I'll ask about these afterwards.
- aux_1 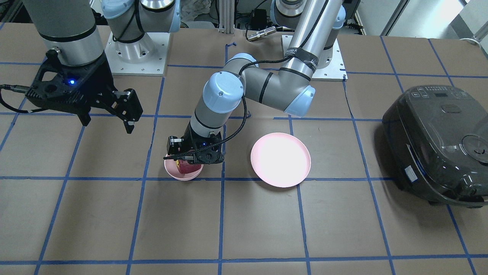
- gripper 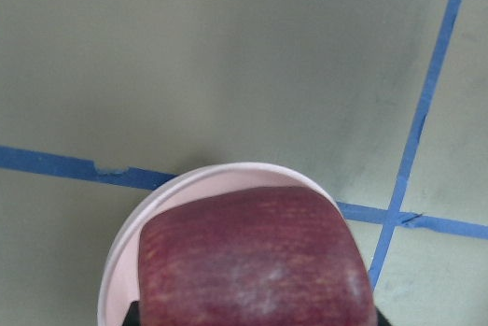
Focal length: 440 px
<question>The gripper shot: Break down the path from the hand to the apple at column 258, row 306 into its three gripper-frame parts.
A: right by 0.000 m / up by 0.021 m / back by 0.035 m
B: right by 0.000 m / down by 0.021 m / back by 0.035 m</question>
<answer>A</answer>
